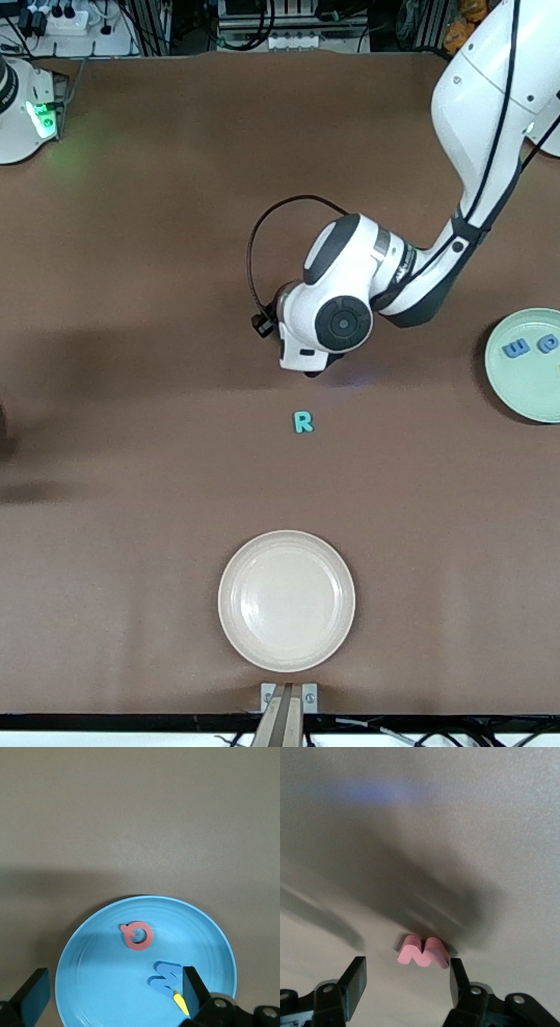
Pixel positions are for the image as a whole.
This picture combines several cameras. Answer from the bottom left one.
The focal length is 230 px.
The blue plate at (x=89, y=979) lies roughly 103 millimetres from the fingertips.
